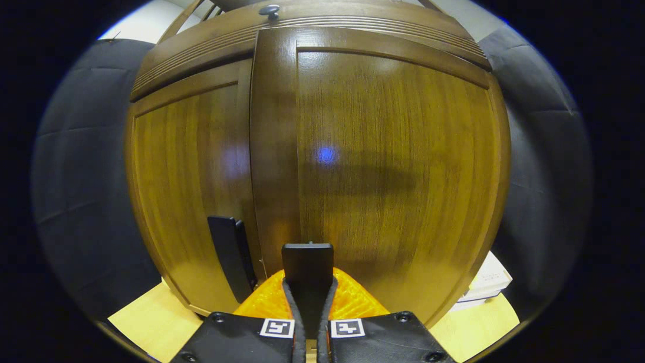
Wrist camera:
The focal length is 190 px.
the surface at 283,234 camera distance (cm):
13.6
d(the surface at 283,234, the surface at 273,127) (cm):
8.9
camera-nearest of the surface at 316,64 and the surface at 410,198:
surface at 316,64
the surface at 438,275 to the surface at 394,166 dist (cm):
16.5
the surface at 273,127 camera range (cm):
12.3
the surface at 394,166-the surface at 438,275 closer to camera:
surface at 394,166
